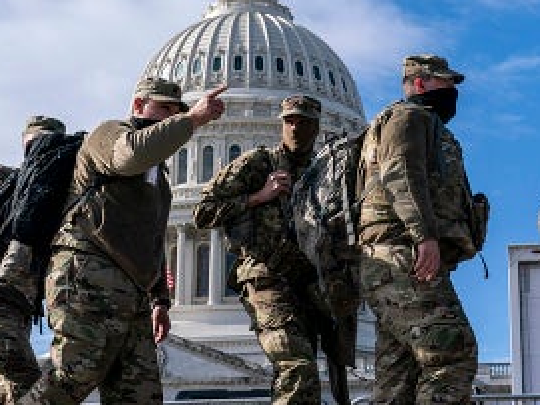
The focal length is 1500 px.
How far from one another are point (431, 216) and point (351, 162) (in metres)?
0.84

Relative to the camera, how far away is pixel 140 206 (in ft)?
22.1

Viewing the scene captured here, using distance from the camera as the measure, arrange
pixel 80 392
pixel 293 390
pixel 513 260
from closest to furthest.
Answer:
pixel 80 392, pixel 293 390, pixel 513 260

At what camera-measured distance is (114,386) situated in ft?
22.3

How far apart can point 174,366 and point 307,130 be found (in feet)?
213

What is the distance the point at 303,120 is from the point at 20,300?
1.85 m

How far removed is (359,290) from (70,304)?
151cm

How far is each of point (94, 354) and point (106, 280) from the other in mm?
331

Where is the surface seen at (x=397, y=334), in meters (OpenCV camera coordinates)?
(0.56, 0.58, 6.60)

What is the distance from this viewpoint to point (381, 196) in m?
6.94

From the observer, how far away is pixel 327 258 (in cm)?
757

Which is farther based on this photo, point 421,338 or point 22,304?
point 22,304

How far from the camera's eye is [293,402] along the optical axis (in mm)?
7464

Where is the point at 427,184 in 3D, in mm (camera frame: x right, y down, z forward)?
(704, -80, 6742)

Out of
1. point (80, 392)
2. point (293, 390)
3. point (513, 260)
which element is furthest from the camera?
point (513, 260)

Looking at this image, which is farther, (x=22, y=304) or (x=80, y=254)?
(x=22, y=304)

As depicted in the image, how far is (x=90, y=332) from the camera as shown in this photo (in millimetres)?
6414

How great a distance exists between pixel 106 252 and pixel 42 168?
66 cm

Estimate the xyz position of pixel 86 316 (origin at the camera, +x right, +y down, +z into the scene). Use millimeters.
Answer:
(-791, 490, 6432)

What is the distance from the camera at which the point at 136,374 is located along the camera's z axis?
22.3 feet

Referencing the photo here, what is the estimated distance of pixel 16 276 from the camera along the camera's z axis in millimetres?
7073

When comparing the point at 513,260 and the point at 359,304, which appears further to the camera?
the point at 513,260

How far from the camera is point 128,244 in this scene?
6625mm
